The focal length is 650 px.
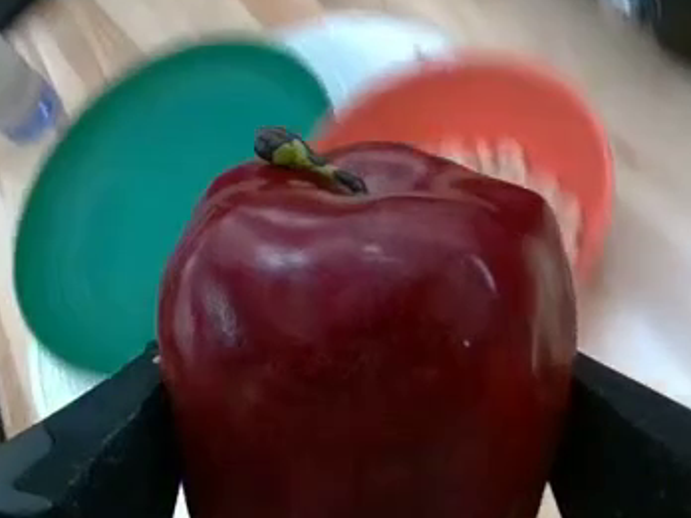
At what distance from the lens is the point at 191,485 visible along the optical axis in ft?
0.297

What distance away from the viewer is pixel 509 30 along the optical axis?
0.421m

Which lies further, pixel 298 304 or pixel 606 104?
pixel 606 104

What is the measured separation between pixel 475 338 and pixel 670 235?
0.300 metres

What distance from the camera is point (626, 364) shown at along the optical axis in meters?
0.320

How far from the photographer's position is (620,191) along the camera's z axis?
13.98 inches

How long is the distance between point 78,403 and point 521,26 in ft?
1.328

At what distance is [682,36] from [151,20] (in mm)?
423

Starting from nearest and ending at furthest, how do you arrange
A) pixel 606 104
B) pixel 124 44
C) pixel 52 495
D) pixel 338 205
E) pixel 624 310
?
pixel 52 495 < pixel 338 205 < pixel 624 310 < pixel 606 104 < pixel 124 44

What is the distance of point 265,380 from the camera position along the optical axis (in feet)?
0.251

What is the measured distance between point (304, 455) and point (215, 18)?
0.519 m

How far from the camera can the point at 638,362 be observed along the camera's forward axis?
31.9cm

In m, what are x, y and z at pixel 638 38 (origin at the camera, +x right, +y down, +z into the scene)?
(0.168, -0.127, 0.386)

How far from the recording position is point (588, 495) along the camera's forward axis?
8.7cm

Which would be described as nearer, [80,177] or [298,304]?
[298,304]

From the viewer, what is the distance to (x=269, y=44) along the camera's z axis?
0.443 metres

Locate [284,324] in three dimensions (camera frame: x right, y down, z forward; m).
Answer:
(-0.007, 0.008, 0.075)

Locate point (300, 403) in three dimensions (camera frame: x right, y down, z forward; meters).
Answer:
(-0.006, 0.017, 0.077)

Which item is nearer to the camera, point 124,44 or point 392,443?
point 392,443

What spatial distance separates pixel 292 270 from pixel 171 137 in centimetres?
43.5

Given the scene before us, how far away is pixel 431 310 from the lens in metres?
0.075

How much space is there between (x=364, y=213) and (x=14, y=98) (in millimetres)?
548

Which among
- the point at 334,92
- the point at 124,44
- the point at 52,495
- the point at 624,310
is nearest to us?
the point at 52,495
